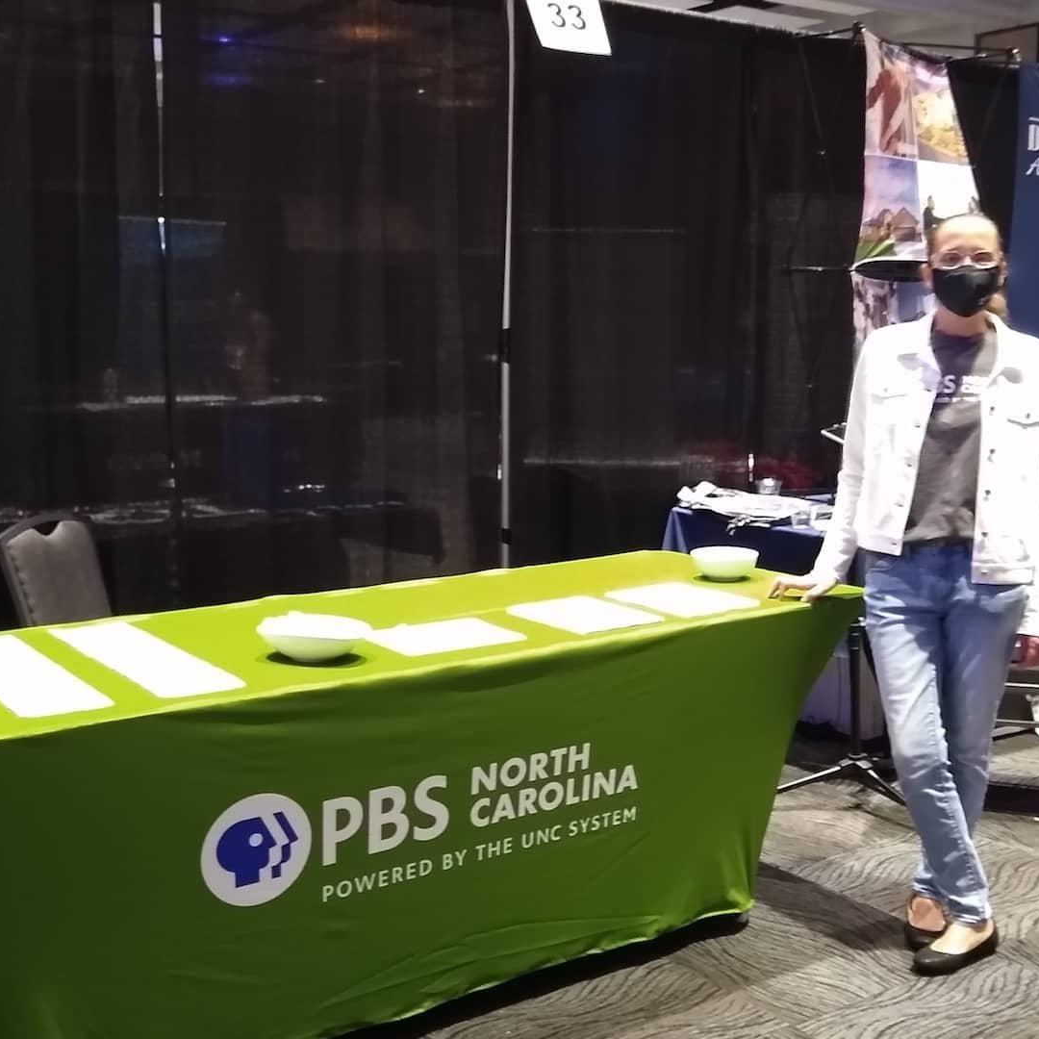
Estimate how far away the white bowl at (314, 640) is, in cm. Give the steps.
Edges: (256, 630), (365, 639)
True span ≈ 17.5 cm
Apparent span = √((365 − 256)² + (639 − 630)²) = 109 px
Focal length ≈ 1340 px
Distance from the camera = focal length × true span / apparent span = 1340 × 17.5 / 109 = 215.1 cm
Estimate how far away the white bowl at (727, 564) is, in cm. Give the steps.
Edges: (688, 553), (758, 553)
True span ≈ 14.7 cm
Apparent span = 758 − 688 = 70 px
Distance from the camera = focal length × true span / apparent span = 1340 × 14.7 / 70 = 281.4 cm
